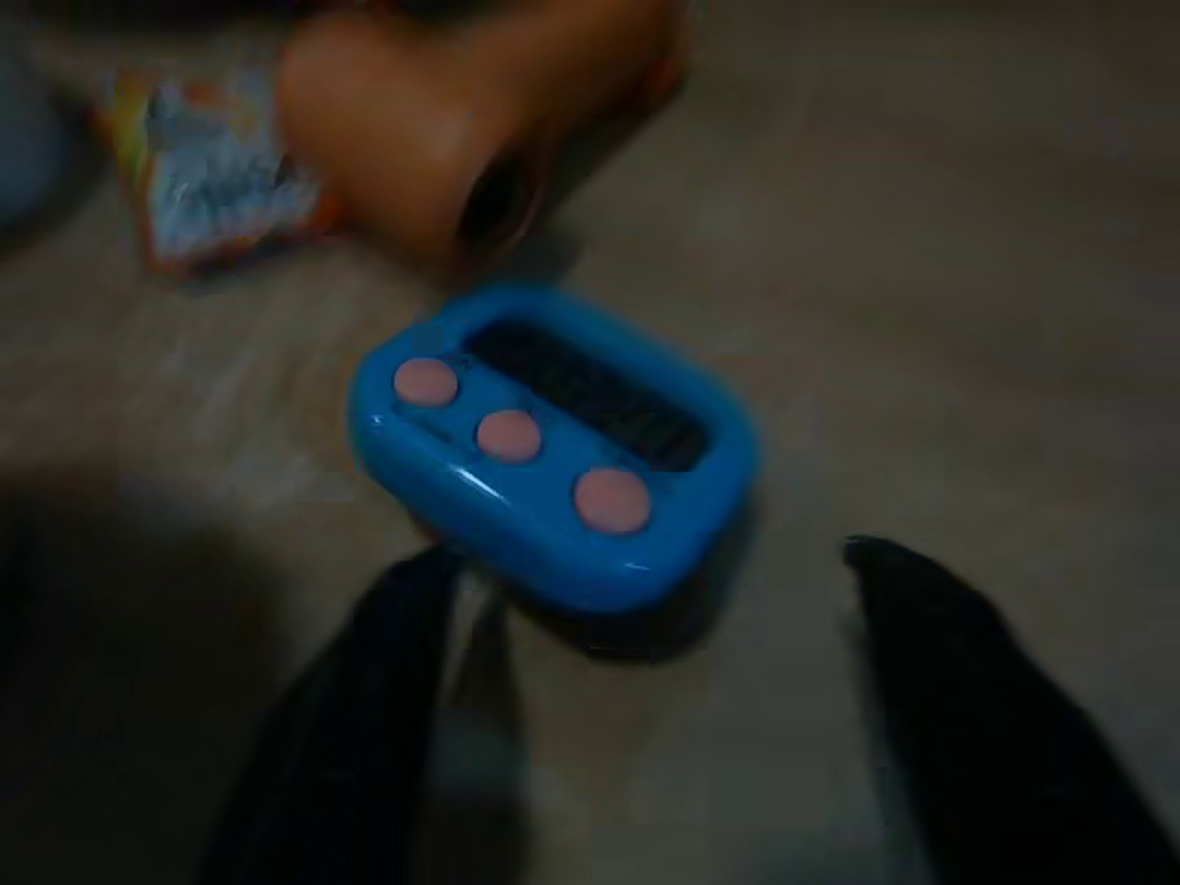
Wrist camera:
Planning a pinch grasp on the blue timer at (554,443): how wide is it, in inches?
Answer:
2.5 in
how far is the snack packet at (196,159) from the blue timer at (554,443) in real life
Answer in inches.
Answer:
4.7 in
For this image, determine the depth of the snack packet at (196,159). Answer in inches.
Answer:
6.7 in
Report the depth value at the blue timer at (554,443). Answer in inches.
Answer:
4.6 in
